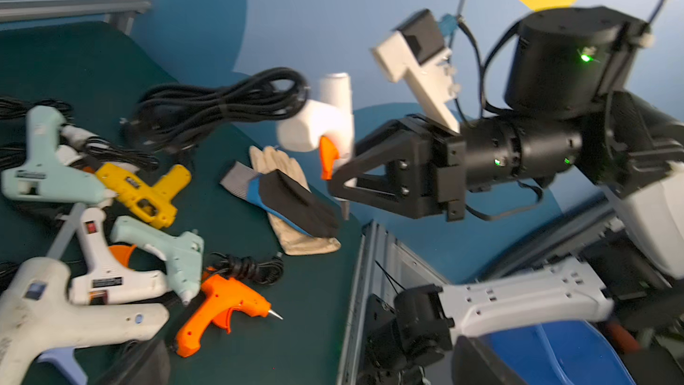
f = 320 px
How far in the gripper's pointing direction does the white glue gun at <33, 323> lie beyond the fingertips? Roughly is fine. About 12 cm
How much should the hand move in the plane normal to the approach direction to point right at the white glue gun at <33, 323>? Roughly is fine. Left by 24 cm, down by 14 cm
